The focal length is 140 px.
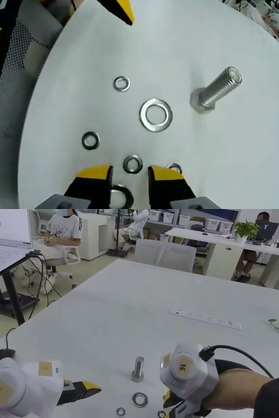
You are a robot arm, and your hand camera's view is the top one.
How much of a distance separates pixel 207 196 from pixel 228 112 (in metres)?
0.11

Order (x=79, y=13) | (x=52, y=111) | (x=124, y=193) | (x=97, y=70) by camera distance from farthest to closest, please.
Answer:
(x=79, y=13) → (x=97, y=70) → (x=52, y=111) → (x=124, y=193)

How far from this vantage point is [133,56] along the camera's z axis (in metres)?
0.17

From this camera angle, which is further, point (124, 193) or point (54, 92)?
point (54, 92)

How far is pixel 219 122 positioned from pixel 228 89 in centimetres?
6.2

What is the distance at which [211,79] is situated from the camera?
17.1cm

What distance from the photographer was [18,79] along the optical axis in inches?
5.47

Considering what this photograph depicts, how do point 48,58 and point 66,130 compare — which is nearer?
point 66,130

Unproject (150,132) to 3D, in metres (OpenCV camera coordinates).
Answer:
(0.012, 0.029, 0.138)

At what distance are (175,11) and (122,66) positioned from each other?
0.19 metres

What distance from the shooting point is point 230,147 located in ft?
0.46

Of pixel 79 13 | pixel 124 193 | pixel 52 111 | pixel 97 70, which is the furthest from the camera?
pixel 79 13

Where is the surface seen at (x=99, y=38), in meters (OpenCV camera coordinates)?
(-0.056, -0.097, 0.178)

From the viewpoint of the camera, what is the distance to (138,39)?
182mm

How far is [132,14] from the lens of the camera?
0.394ft

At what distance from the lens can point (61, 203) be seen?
0.05m

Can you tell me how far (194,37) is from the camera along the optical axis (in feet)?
0.65

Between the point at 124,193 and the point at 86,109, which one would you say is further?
the point at 86,109

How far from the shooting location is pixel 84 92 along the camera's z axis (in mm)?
146

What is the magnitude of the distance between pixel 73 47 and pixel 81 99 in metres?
0.09

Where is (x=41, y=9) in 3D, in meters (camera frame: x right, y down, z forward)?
(-0.150, -0.156, 0.134)

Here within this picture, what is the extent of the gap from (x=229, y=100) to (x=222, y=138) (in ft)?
0.19

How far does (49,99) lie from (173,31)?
0.694 ft
